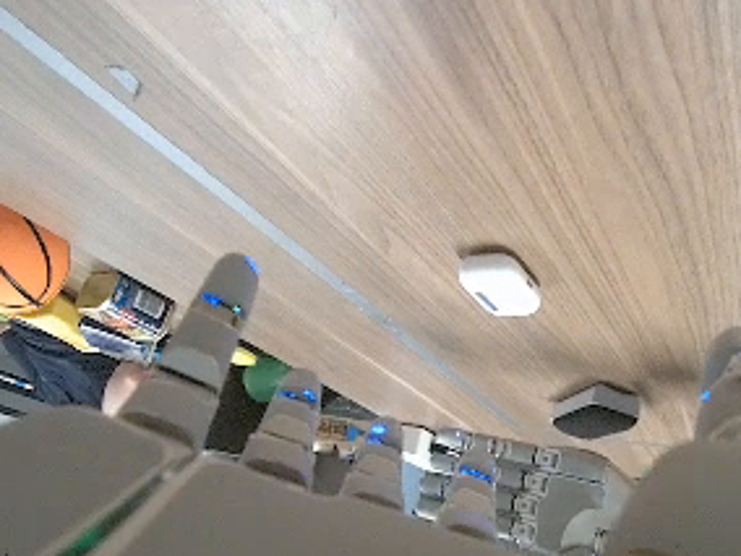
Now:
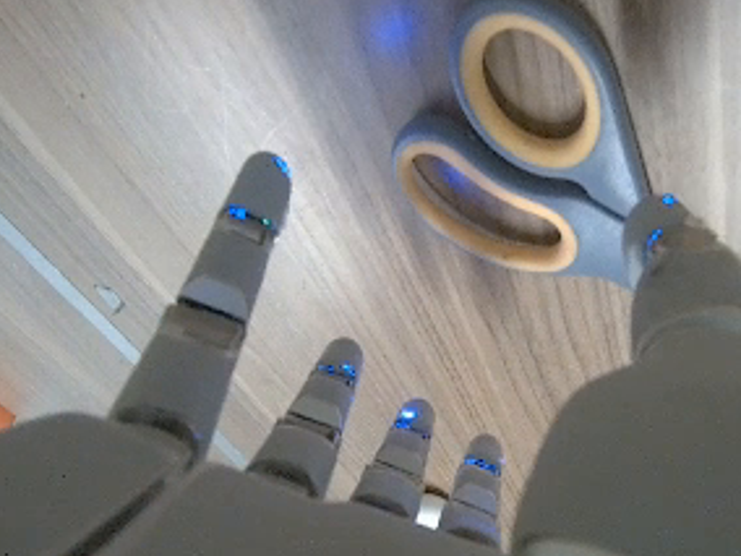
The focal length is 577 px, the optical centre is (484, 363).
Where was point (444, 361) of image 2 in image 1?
[507, 89]
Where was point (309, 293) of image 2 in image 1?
[343, 27]
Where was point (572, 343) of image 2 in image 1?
[662, 31]
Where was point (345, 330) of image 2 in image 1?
[390, 69]
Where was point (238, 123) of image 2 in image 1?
out of view
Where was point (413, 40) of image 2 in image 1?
out of view
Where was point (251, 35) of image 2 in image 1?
out of view
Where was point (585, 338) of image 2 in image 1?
[679, 19]
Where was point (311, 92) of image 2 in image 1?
out of view
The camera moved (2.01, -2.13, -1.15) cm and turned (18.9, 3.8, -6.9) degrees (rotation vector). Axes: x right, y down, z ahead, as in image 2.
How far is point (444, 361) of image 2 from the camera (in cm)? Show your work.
Same point in image 1: (507, 89)
Lens distortion: small, but non-square pixels can throw off triangulation
Depth: about 28.4 cm
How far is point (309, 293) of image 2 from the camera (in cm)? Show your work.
Same point in image 1: (343, 27)
Lens distortion: small, but non-square pixels can throw off triangulation
Depth: about 27.7 cm
